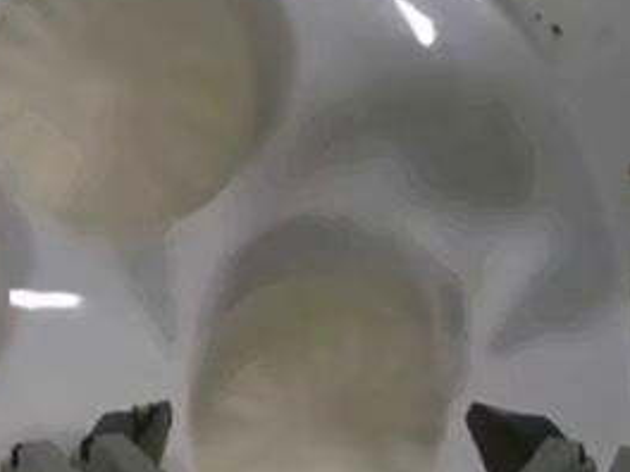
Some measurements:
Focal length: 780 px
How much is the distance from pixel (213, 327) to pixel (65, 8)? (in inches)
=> 4.3 inches
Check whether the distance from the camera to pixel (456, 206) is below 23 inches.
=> Yes
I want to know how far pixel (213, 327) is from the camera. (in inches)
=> 9.9 inches
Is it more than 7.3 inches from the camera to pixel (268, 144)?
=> Yes
